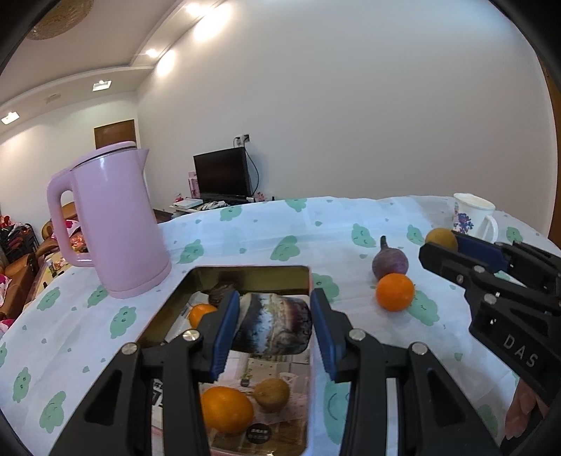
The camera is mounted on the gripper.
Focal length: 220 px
Q: From this vantage point, how far off is the surface at (384, 353)? Tell me briefly.
A: Estimated at 68 mm.
Q: Answer this for the image: the surface at (258, 167) closer to the camera than the surface at (332, 143)?
A: No.
Q: what is distance of the surface at (432, 341) to the camera
Tell me briefly.
A: Depth: 157 mm.
Q: The surface at (377, 120) is how far from the camera? Tell me briefly.
A: Close to 1050 mm.
Q: Estimate how far from the lens the surface at (436, 199) is. Tell me briefly.
A: 400 mm or so.
Q: I'd like the distance from the camera to the surface at (184, 279). Tell me briefly.
A: Maybe 236 mm.
